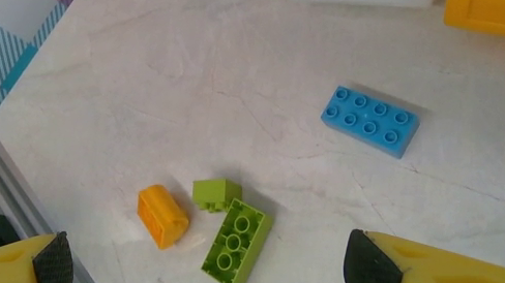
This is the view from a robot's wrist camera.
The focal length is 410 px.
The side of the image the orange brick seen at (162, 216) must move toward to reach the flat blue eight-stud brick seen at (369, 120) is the right.
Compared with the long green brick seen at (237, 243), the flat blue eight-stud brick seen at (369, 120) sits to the right in the photo.
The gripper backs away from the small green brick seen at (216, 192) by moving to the left.
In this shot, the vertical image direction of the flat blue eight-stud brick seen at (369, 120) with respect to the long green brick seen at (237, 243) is up.
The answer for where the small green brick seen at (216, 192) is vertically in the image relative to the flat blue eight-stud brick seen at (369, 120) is down.
